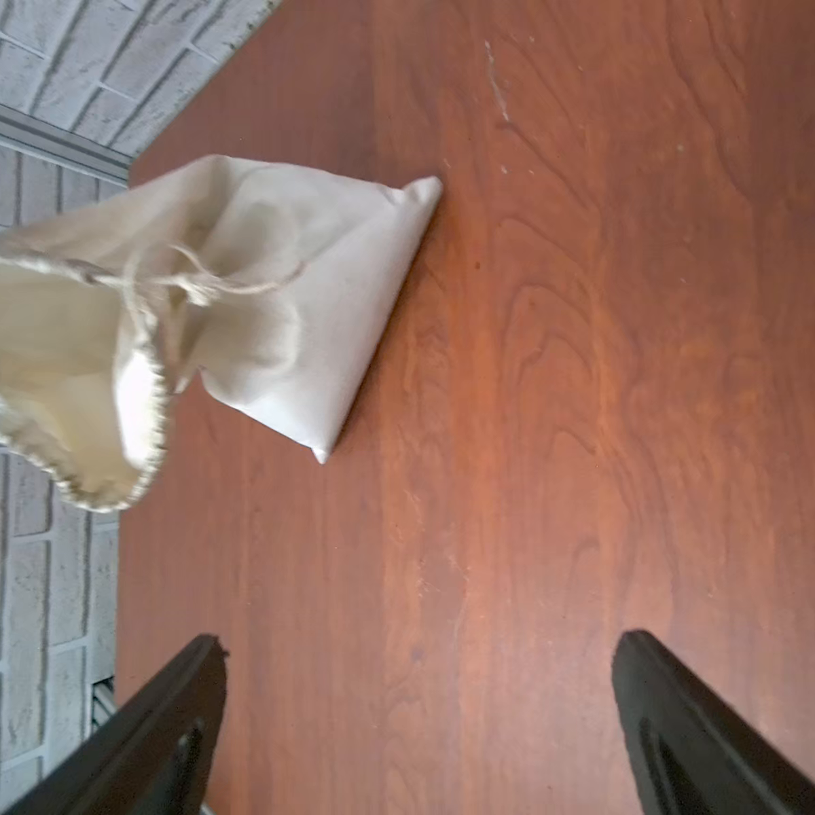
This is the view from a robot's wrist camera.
**Question:** How far must I translate sideways so my jaws align with the bag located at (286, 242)? Reply in plain English.
**Answer:** For the bag: 8.3 centimetres to the left.

**Question:** how far forward along the approach axis is the bag relative to the finger tips
Reply in plain English.
**Answer:** Approx. 21.6 centimetres.

**Question:** How far is the bag from the tool's pointing line, up or down, in the wrist camera image? Reply in plain English.
**Answer:** Move 4.6 centimetres up.

